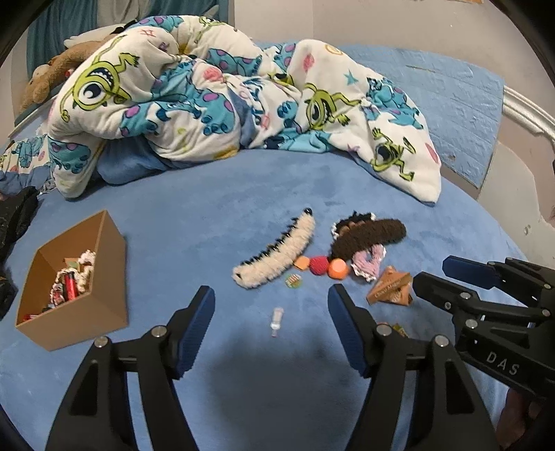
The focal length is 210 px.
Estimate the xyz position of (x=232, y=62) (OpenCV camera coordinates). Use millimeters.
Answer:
(-128, -557, 529)

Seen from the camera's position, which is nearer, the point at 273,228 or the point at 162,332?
the point at 162,332

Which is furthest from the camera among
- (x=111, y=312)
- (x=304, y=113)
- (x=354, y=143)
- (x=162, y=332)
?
(x=304, y=113)

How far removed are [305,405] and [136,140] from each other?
0.650 metres

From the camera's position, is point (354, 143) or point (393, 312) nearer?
point (393, 312)

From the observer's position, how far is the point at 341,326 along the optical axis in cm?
9.5

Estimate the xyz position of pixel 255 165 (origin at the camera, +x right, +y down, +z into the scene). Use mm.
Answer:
(-39, -163, 501)

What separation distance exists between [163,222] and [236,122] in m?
0.336

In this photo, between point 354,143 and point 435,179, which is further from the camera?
point 354,143

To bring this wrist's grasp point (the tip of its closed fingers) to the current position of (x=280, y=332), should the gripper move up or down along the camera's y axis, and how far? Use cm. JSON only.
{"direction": "down", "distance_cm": 7.0}

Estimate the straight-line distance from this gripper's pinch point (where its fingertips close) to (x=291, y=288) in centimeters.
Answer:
12.3

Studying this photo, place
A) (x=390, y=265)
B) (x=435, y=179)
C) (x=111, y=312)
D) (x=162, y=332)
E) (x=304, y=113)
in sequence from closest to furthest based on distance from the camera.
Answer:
1. (x=162, y=332)
2. (x=111, y=312)
3. (x=390, y=265)
4. (x=435, y=179)
5. (x=304, y=113)

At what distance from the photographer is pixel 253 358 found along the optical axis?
0.187 metres

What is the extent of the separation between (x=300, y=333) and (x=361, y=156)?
427 mm

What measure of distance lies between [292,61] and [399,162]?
48.5 cm

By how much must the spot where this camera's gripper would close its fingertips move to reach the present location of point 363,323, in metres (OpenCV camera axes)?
(0.040, 0.004, -0.050)

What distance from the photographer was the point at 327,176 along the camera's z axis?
43.6 centimetres

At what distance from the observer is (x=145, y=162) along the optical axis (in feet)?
1.585

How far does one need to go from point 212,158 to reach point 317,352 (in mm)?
516

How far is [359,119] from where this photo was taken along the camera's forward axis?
493mm

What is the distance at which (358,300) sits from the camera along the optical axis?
0.746 ft

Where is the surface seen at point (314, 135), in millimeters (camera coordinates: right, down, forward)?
(116, -263, 531)

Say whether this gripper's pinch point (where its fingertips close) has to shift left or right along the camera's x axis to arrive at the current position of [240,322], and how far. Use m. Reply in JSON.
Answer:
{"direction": "left", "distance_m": 0.034}

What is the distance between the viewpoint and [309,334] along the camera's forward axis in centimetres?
20.3

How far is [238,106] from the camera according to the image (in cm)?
50.2

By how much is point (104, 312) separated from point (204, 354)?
12.9cm

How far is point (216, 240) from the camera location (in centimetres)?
31.5
